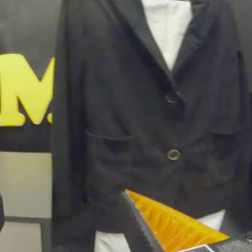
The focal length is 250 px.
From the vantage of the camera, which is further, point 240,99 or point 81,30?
point 240,99

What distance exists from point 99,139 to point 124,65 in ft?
0.51

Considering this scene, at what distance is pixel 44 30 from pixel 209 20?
1.999 feet

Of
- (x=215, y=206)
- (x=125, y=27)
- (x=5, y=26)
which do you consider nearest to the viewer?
(x=125, y=27)

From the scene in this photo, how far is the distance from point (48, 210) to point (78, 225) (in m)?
0.20

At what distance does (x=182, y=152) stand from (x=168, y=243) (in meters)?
0.38

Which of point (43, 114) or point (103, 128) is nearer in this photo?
point (103, 128)

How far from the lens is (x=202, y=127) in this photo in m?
0.49

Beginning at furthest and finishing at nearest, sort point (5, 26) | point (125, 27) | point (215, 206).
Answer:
point (5, 26)
point (215, 206)
point (125, 27)

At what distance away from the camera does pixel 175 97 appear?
0.45 m

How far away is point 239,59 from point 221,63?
7.1 centimetres

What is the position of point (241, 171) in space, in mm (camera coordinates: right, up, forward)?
(292, -133, 550)

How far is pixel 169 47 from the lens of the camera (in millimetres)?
452

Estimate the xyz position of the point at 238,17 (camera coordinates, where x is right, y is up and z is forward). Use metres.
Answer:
(0.440, 0.419, 0.738)

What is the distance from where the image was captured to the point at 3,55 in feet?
2.53

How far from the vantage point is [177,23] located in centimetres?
44.9

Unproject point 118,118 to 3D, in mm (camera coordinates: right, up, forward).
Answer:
(-12, 14, 434)

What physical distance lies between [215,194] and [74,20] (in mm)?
513

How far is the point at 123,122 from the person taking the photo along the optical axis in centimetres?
43.5

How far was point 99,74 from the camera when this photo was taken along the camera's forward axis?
0.42 m

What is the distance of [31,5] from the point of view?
0.76 metres

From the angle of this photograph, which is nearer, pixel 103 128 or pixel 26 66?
pixel 103 128

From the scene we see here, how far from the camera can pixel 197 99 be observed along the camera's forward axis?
474 mm
